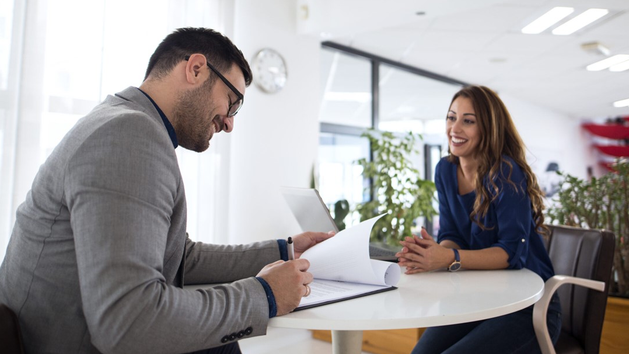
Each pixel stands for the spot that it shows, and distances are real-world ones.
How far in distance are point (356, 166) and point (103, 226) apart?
467 cm

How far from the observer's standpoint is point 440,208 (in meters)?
2.06

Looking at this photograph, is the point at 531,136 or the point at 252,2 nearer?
the point at 252,2

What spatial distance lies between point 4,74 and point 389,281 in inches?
91.5

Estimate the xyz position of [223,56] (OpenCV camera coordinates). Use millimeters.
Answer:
(-239, -317, 1242)

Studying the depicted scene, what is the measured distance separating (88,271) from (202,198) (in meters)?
2.68

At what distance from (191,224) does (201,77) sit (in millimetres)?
2290

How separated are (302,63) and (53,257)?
3650 mm

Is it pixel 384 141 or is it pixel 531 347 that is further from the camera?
pixel 384 141

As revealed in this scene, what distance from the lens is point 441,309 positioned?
1064 millimetres

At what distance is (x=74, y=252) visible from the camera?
918 mm

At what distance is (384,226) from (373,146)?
793 mm

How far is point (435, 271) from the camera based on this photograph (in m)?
1.62

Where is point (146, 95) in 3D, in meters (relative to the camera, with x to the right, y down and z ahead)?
(-0.41, -0.20, 1.15)

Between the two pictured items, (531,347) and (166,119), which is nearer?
(166,119)

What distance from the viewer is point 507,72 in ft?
22.3

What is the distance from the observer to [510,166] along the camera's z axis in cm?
179

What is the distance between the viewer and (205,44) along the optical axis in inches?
48.0

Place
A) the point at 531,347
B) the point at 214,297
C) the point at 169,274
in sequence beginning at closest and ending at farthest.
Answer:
the point at 214,297
the point at 169,274
the point at 531,347

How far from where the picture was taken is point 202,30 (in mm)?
1258

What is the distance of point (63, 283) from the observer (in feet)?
3.01

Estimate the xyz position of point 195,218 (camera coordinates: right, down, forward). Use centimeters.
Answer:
(-85, 30, 337)

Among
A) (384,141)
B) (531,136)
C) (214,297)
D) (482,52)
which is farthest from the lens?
(531,136)
